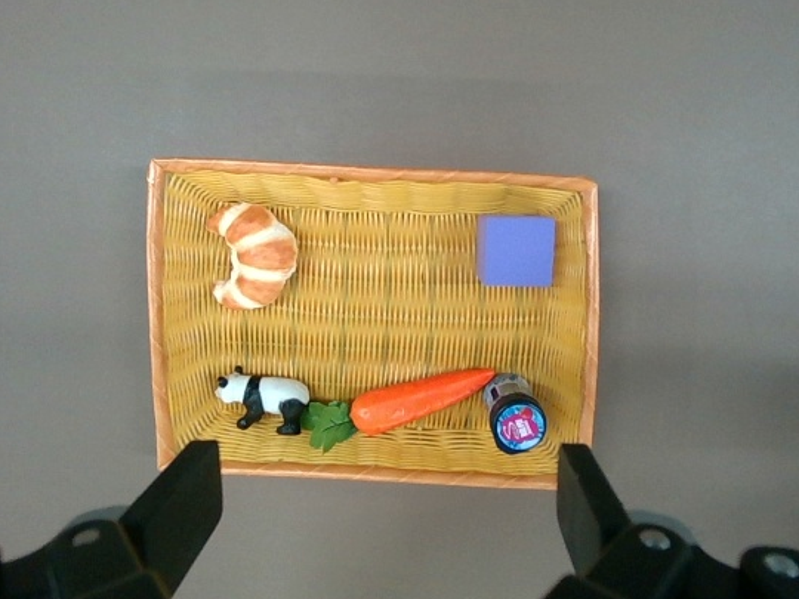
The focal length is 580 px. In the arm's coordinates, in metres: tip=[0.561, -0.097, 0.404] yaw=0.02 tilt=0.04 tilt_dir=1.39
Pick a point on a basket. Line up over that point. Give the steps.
Basket: pixel (385, 305)
Where the gripper would land: (411, 305)
Error right in the image ≈ -0.026 m
Error up in the image ≈ 0.002 m
Image right, in the arm's axes = (cos(yaw), sin(yaw)) = (cos(0.02), sin(0.02)) = (1.000, 0.020)
Image up, in the arm's axes = (-sin(yaw), cos(yaw)) = (-0.020, 1.000)
Move = error right × image right + error up × image up = -0.026 × (1.000, 0.020) + 0.002 × (-0.020, 1.000) = (-0.026, 0.001) m
Goal = tip + move = (0.561, -0.097) + (-0.026, 0.001) = (0.535, -0.096) m
Length of the move = √((-0.026)² + 0.001²) = 0.026 m
Lined up to begin with (within 0.02 m)? 0.026 ≥ 0.02, so no
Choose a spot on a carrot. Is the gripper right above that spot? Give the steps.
Carrot: pixel (385, 408)
Where the gripper would land: (411, 305)
Error right in the image ≈ -0.027 m
Error up in the image ≈ -0.093 m
Image right, in the arm's axes = (cos(yaw), sin(yaw)) = (cos(0.02), sin(0.02)) = (1.000, 0.020)
Image up, in the arm's axes = (-sin(yaw), cos(yaw)) = (-0.020, 1.000)
Move = error right × image right + error up × image up = -0.027 × (1.000, 0.020) + (-0.093) × (-0.020, 1.000) = (-0.025, -0.094) m
Goal = tip + move = (0.561, -0.097) + (-0.025, -0.094) = (0.536, -0.191) m
Length of the move = √((-0.025)² + (-0.094)²) = 0.097 m
Lined up (within 0.02 m)? 0.097 ≥ 0.02, so no
